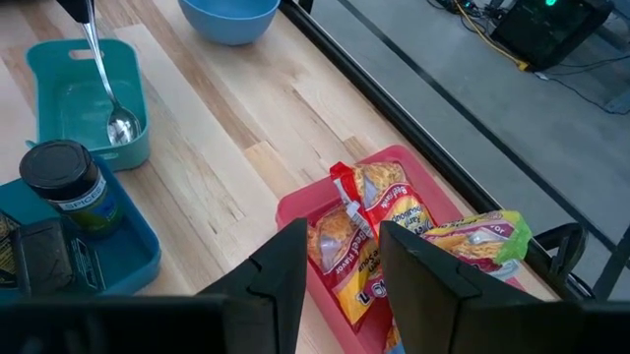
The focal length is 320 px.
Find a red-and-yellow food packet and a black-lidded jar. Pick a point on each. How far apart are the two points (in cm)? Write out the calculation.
Red-and-yellow food packet: at (381, 198), depth ≈ 32.4 cm
Black-lidded jar: at (60, 172), depth ≈ 23.6 cm
Difference across the image ≈ 25.8 cm
Depth difference = 32.4 - 23.6 = 8.8 cm
Total distance = √(difference across the image² + depth difference²) = √(25.8² + 8.8²) = 27.3 cm
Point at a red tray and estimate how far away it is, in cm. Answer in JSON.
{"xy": [311, 200], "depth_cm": 33.7}
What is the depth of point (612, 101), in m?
2.384
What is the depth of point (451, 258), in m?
0.075
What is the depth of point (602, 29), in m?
2.581
